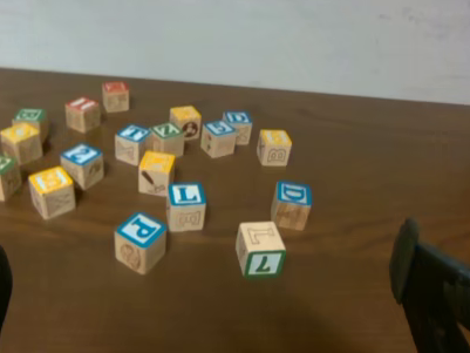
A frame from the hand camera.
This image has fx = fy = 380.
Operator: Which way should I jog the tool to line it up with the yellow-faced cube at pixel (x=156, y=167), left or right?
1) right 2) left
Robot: 2)
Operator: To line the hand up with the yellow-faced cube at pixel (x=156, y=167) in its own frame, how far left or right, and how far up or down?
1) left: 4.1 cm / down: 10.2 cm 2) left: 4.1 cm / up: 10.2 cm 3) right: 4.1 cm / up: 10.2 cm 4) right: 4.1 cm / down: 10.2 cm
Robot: 1)
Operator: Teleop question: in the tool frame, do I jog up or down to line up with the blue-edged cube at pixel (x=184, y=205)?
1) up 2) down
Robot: 2)
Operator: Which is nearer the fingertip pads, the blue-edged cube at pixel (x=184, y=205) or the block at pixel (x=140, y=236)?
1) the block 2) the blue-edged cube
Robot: 1)
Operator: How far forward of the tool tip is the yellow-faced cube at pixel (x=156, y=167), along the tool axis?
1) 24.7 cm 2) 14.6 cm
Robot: 1)
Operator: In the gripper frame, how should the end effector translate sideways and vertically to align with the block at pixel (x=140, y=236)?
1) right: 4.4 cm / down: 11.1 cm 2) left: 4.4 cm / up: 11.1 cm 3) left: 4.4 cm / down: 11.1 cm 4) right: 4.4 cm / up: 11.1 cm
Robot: 3)
